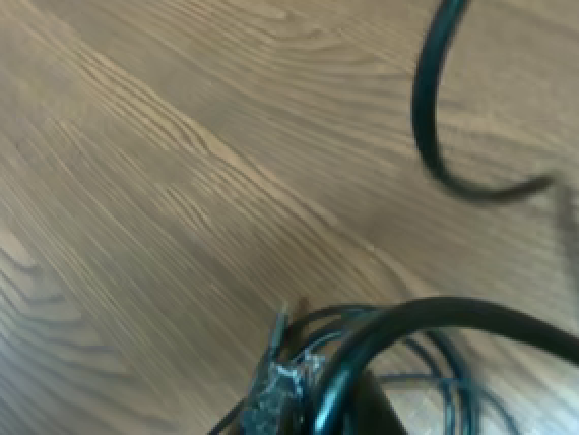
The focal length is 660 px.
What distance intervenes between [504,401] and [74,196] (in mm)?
363

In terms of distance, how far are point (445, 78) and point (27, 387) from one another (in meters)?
0.366

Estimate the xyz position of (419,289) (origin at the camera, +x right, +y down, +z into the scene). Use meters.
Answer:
(0.081, 0.044, 0.406)

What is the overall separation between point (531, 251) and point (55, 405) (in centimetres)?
32.7

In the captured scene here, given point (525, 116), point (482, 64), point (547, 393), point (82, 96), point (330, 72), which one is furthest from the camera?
point (82, 96)

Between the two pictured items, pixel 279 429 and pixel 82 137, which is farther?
pixel 82 137

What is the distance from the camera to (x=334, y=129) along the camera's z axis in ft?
1.584

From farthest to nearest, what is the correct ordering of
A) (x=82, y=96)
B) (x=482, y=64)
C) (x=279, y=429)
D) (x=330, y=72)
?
(x=82, y=96), (x=330, y=72), (x=482, y=64), (x=279, y=429)

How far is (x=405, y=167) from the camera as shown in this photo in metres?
0.446

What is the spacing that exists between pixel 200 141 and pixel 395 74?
0.161m

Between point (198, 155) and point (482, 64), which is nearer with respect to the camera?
point (482, 64)

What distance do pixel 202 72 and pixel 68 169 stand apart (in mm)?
138

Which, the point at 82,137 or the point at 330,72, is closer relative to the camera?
the point at 330,72

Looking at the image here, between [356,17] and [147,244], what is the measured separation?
243mm

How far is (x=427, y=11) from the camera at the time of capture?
501 millimetres

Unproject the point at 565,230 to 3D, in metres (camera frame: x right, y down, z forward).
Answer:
(0.167, 0.008, 0.388)

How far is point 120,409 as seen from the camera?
17.54 inches

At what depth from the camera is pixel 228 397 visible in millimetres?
422

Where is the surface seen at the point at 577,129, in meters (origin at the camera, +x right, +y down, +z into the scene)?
(0.188, -0.057, 0.414)

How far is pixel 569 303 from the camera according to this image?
1.213 feet

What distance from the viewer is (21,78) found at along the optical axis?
639 mm

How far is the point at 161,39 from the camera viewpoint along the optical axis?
1.952 feet

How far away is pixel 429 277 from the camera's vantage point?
40.7cm
